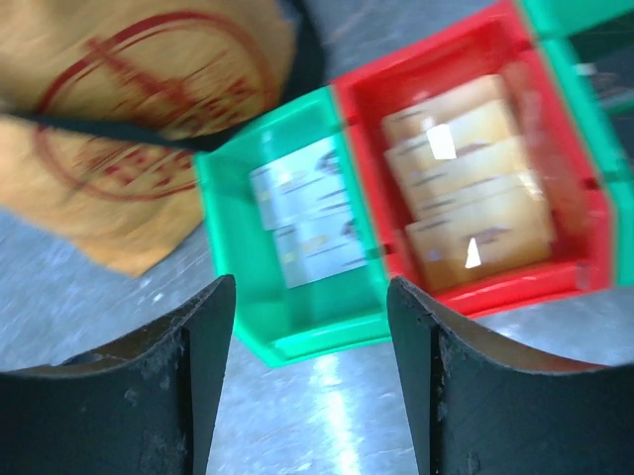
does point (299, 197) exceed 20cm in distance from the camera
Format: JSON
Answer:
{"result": true}
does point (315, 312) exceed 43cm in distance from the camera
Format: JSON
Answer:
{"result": false}
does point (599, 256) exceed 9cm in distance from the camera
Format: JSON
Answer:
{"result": true}
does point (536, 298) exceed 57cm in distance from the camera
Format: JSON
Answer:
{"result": false}
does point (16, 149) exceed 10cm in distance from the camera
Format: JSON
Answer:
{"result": true}
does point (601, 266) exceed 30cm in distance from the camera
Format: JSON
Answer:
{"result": false}
